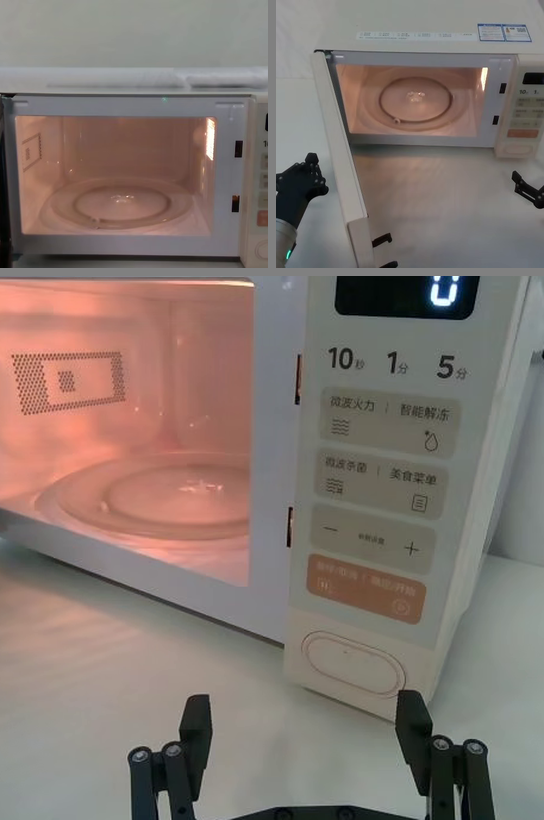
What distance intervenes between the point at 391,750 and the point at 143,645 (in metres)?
0.18

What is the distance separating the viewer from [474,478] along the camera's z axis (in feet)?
0.60

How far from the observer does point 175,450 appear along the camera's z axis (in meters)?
0.63

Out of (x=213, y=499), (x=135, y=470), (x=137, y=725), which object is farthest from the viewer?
(x=135, y=470)

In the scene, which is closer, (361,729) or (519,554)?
(361,729)

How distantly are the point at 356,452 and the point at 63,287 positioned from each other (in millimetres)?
411

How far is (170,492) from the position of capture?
1.519 feet

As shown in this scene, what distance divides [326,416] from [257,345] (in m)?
0.04

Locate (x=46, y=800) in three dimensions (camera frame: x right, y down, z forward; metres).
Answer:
(-0.105, 0.118, 0.217)

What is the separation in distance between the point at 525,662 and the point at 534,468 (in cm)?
21.0

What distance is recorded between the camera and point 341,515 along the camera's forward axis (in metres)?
0.22

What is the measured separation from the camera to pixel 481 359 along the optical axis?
0.17 meters

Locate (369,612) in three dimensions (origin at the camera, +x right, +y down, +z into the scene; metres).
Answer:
(0.048, 0.032, 0.229)

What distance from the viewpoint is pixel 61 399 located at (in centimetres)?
49.3

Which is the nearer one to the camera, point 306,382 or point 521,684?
point 306,382

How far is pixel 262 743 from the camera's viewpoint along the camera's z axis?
0.25m

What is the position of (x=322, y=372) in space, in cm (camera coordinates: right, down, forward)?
(2.1, -7.4, 19.9)

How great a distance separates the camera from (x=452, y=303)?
16.7cm

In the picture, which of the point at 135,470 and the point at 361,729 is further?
the point at 135,470

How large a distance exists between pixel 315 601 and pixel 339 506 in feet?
0.18

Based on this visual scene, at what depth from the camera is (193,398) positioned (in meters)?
0.61

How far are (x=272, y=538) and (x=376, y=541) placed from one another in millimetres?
59

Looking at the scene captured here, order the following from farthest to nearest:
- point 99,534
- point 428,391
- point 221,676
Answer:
point 99,534 → point 221,676 → point 428,391
